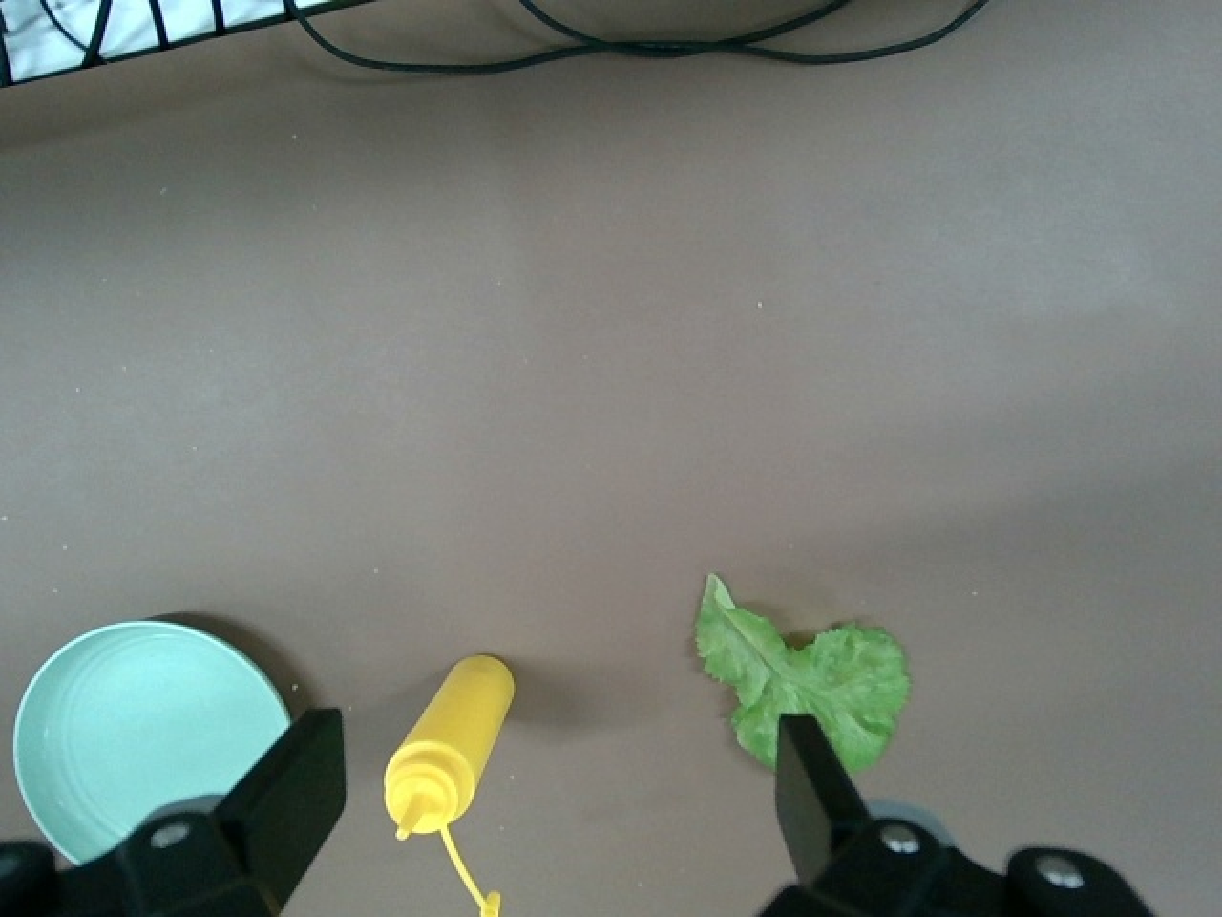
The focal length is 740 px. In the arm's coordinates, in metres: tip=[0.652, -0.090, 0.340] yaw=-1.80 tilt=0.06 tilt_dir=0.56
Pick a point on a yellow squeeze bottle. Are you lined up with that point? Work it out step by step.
Yellow squeeze bottle: pixel (434, 772)
Where the gripper would land: (616, 512)
Offset right in the picture ~ -0.091 m
Offset up in the picture ~ -0.114 m
Picture right, in the arm's axes = (cos(yaw), sin(yaw)) = (cos(-1.80), sin(-1.80)) = (-0.227, -0.974)
Picture up, in the arm's axes = (-sin(yaw), cos(yaw)) = (0.974, -0.227)
Move = offset right * picture right + offset up * picture up = -0.091 * (-0.227, -0.974) + (-0.114) * (0.974, -0.227) = (-0.090, 0.115) m
New position = tip + move = (0.652, -0.090) + (-0.090, 0.115) = (0.562, 0.025) m
Length of the move = sqrt((-0.090)**2 + 0.115**2) = 0.146 m
Lined up (within 0.02 m)? 0.146 >= 0.02, so no
